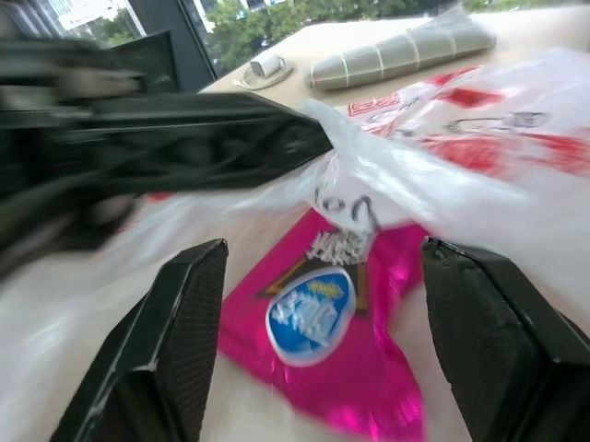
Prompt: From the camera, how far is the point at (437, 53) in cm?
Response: 38.1 centimetres

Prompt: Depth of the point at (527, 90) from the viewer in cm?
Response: 26.8 centimetres

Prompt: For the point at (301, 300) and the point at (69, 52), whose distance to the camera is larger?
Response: The point at (301, 300)

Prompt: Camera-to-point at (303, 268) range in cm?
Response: 19.8 centimetres

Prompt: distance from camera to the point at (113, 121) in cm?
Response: 10.1 centimetres

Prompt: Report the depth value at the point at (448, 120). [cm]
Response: 27.1 centimetres

